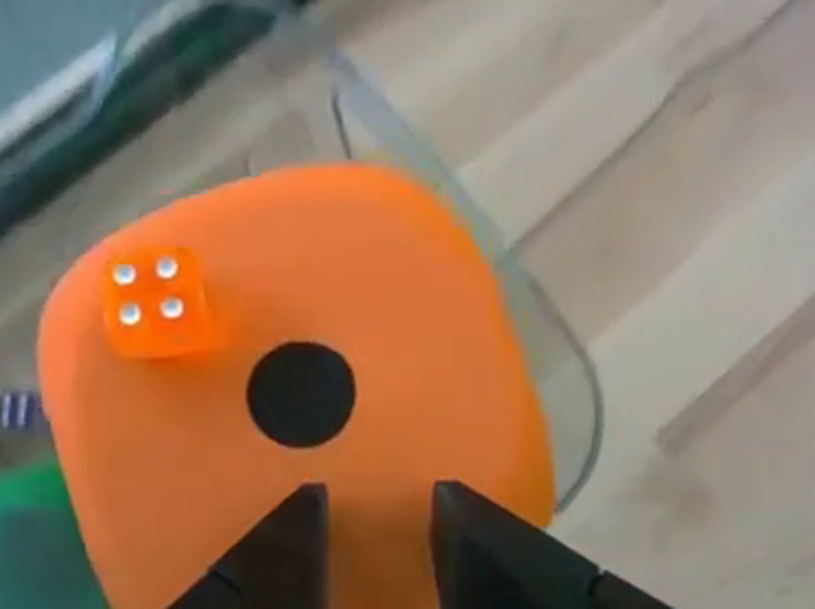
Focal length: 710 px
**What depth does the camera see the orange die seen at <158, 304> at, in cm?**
Approximately 10.7 cm.

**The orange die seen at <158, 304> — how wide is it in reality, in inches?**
About 0.6 in.

